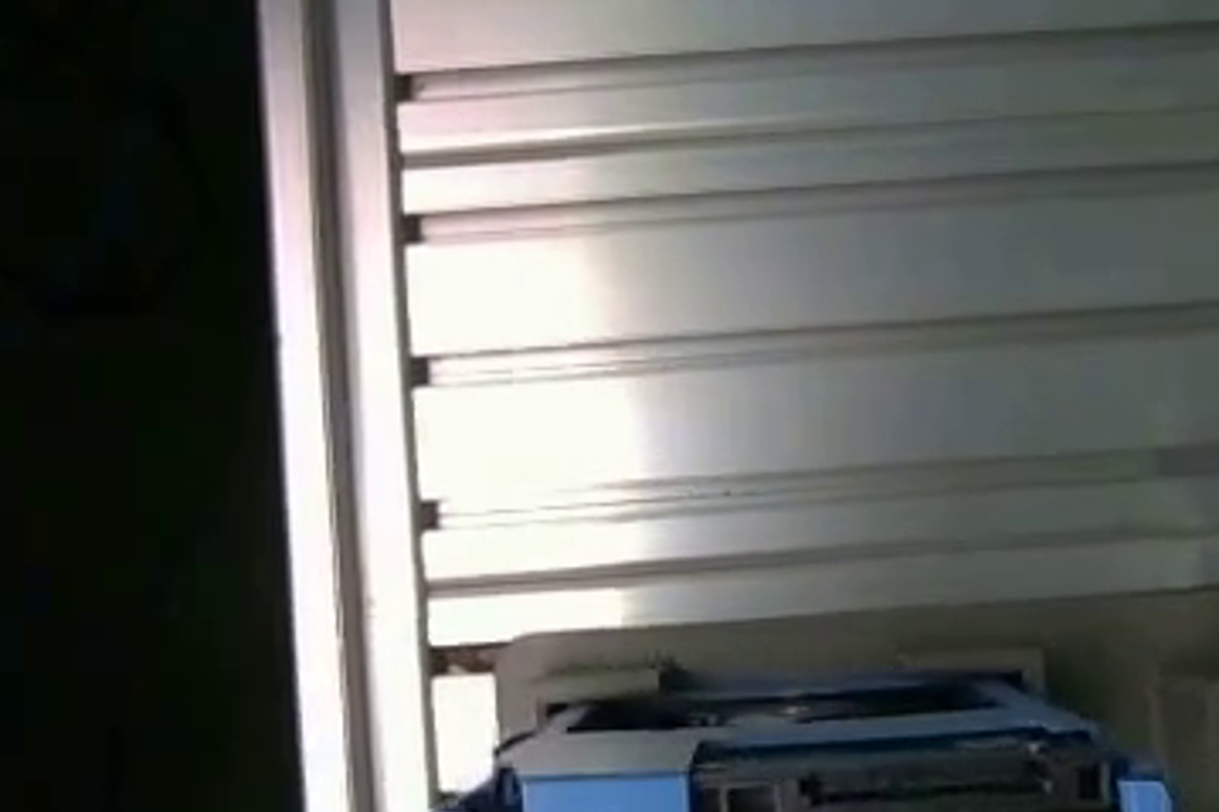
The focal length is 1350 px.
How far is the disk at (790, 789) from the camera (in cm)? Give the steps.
True span ≈ 11.2 cm
Endpoints: (447, 811), (1141, 767)
Apparent span = √((1141 - 447)² + (811 - 767)²) = 695 px
Depth = focal length · true span / apparent span = 1350 · 11.2 / 695 = 21.8 cm
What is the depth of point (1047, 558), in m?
0.37
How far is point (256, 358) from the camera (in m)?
1.20
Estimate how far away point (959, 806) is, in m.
0.21
